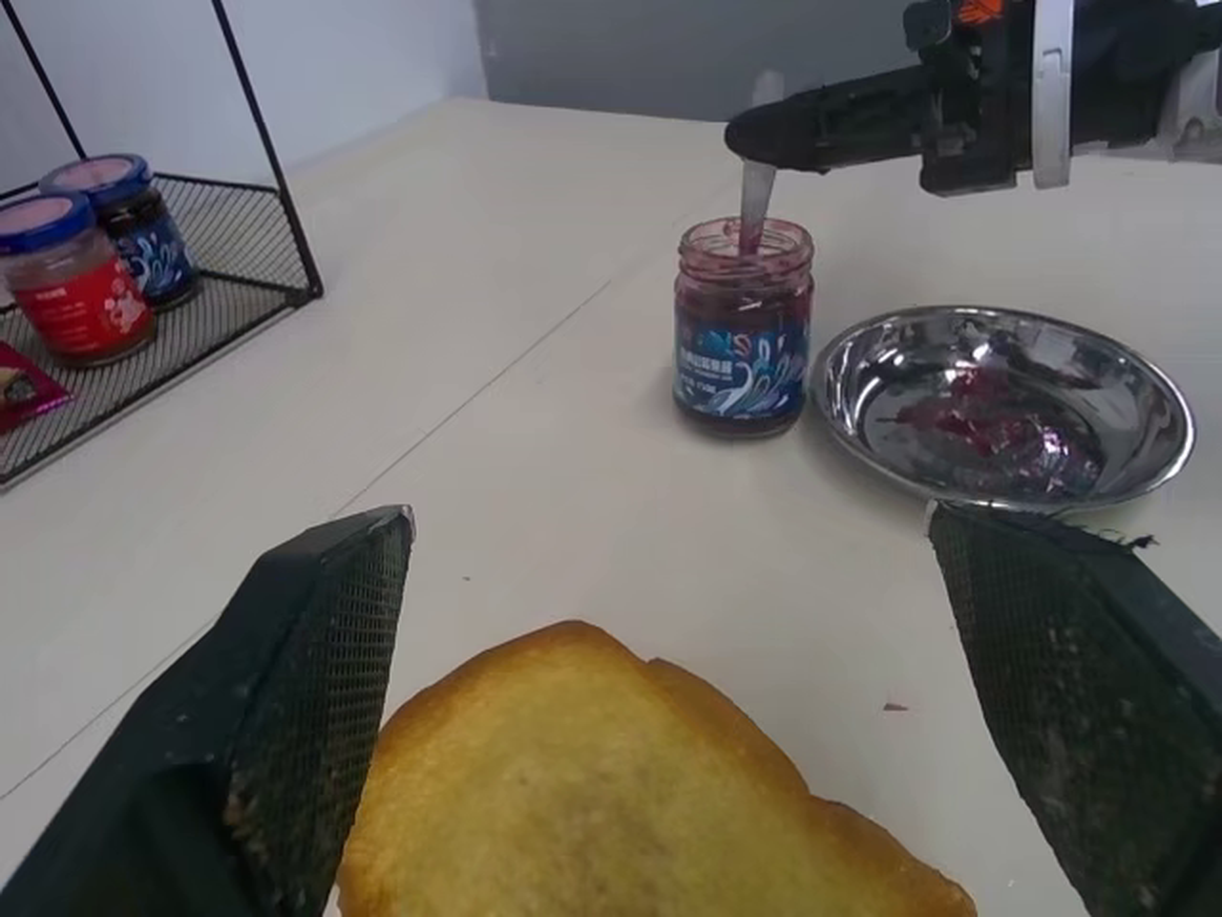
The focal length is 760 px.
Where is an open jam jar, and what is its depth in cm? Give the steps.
Location: (743, 325)
Opposite edges: (740, 436), (745, 255)
Apparent size = √((745 − 740)² + (436 − 255)²) = 181 px
Actual size ≈ 7.3 cm
Distance from the camera = focal length × actual size / apparent size = 760 × 7.3 / 181 = 30.7 cm
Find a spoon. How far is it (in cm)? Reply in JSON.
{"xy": [755, 193], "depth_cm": 27.9}
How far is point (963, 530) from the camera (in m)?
0.10
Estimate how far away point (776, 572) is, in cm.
27.0
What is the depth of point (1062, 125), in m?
0.21
